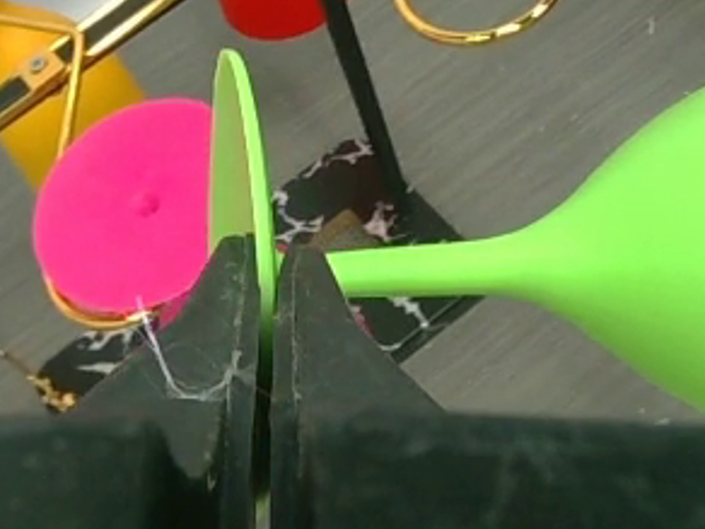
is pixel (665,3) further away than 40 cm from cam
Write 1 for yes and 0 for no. 1
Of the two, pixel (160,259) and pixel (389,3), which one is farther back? Pixel (389,3).
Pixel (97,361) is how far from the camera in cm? About 58.7 cm.
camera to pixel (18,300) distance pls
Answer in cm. About 64.1 cm.
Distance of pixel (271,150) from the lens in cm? About 65.4 cm.
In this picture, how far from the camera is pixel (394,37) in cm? About 67.6 cm.
